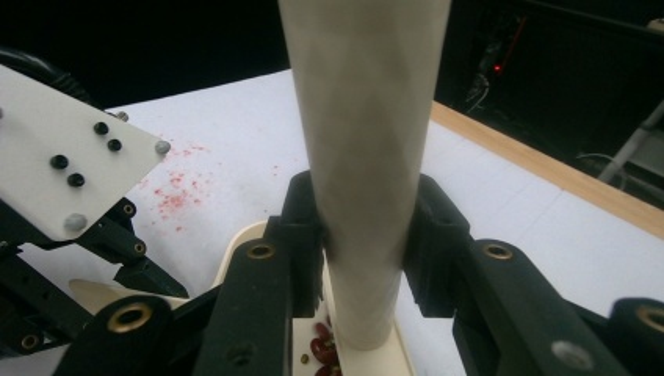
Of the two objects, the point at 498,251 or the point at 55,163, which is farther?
the point at 55,163

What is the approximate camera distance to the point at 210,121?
1.278 feet

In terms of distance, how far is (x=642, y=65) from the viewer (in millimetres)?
1211

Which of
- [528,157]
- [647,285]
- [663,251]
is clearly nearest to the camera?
[647,285]

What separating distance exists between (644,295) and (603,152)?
4.718 ft

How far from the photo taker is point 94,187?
112mm

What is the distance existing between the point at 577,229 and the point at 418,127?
33.8 centimetres

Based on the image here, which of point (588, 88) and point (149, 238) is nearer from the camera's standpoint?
point (149, 238)

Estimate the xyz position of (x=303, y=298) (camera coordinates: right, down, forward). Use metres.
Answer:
(-0.007, 0.026, 0.080)

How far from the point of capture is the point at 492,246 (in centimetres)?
7.2

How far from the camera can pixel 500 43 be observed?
167.3cm

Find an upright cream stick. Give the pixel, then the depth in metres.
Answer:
(364, 148), 0.061 metres

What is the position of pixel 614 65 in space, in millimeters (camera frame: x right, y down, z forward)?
(1078, -467, 1287)

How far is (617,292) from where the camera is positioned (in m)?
0.267

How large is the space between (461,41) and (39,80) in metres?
1.570

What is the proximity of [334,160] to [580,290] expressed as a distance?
29.0 cm

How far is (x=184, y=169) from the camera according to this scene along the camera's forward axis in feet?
1.041

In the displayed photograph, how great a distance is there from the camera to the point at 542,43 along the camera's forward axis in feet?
5.015
